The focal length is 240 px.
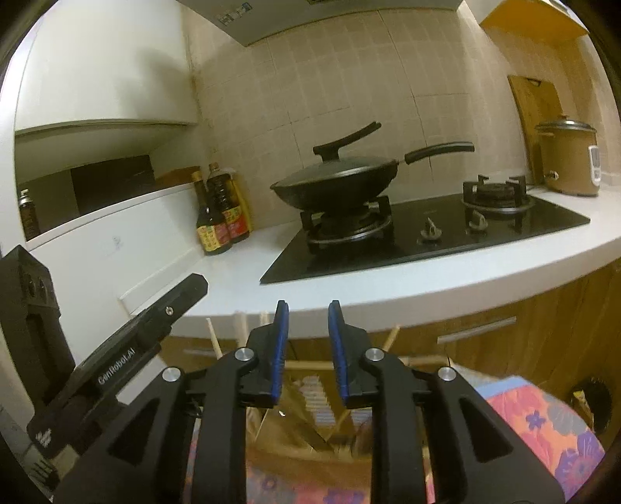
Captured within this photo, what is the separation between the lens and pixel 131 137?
602mm

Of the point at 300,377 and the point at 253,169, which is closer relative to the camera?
the point at 300,377

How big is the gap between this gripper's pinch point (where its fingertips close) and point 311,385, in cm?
8.3

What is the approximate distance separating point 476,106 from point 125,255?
1215 mm

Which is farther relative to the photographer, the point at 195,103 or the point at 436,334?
the point at 195,103

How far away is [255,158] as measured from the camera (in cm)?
84.3

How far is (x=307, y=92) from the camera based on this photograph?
71.5 cm

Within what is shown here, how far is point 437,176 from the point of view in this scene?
73.7 centimetres

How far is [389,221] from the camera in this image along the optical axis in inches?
21.51

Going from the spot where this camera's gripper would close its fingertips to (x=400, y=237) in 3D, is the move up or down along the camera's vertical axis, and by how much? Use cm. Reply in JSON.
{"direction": "up", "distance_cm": 6.7}

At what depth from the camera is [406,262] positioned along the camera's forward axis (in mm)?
355

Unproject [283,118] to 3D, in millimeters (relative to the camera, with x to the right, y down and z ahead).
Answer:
(-96, -488, 769)

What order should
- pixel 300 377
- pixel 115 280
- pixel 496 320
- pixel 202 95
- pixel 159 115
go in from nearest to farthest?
pixel 300 377 < pixel 496 320 < pixel 115 280 < pixel 159 115 < pixel 202 95

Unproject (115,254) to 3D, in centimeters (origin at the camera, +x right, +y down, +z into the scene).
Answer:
(-46.8, 0.6, 43.4)

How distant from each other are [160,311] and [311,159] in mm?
788

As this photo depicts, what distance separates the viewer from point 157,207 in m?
0.59

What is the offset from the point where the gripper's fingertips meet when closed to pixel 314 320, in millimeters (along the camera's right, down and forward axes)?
(5, 56, 185)

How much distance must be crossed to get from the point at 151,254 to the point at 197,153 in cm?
51.6

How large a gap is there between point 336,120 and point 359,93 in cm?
13.6

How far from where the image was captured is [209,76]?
2.406ft

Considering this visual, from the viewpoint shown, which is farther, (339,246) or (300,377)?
(339,246)

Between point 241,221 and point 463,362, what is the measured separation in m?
0.77

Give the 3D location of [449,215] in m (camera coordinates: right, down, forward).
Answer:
(0.328, -0.086, 0.486)

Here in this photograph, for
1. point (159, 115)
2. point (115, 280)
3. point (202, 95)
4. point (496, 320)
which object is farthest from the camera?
point (202, 95)

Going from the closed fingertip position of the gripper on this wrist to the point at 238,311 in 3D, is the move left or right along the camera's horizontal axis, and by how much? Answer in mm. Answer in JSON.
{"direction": "left", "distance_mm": 110}

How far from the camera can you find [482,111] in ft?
1.95

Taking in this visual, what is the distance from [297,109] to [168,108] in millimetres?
480
